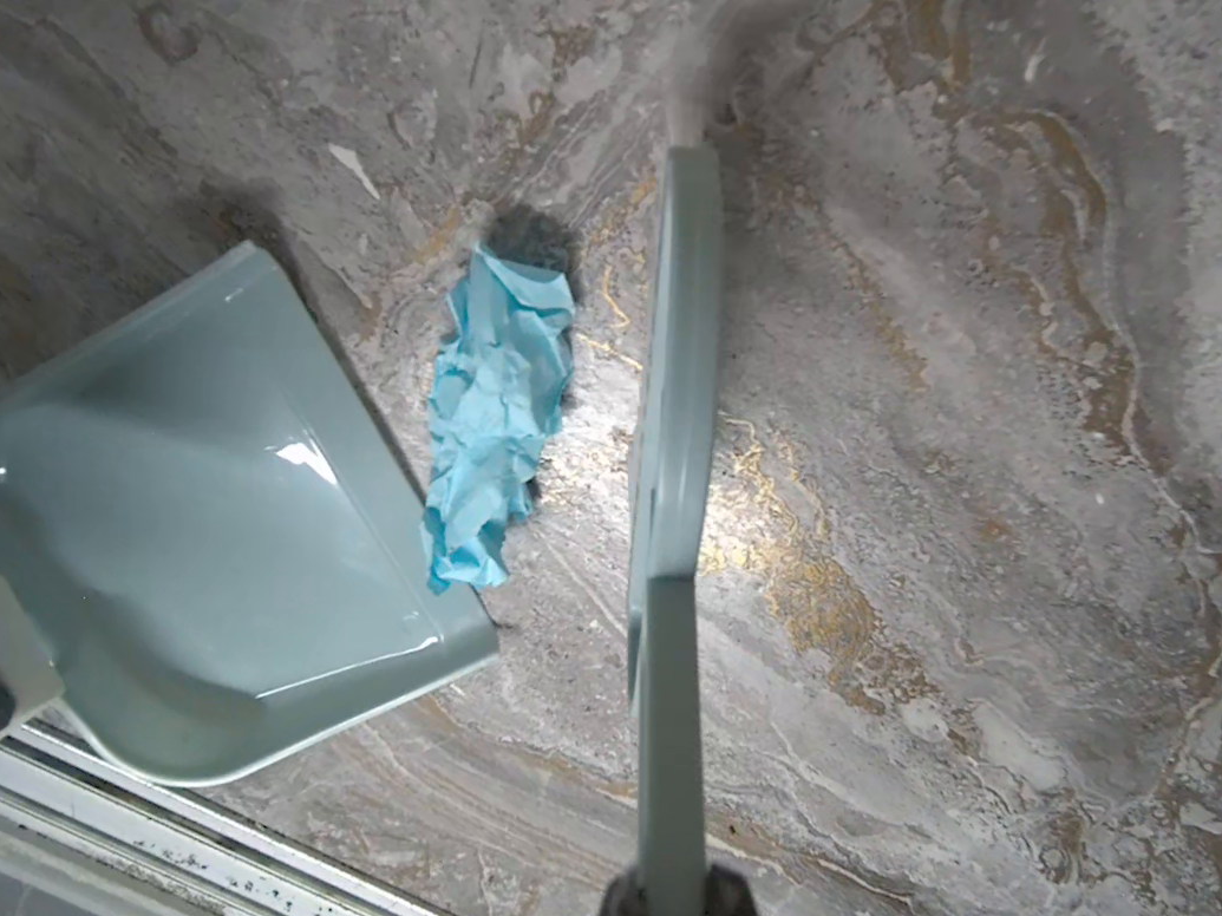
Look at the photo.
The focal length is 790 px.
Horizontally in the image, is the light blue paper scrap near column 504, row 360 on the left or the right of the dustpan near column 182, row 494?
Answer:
right
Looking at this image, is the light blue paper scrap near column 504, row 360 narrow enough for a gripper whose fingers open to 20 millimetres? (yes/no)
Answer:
no
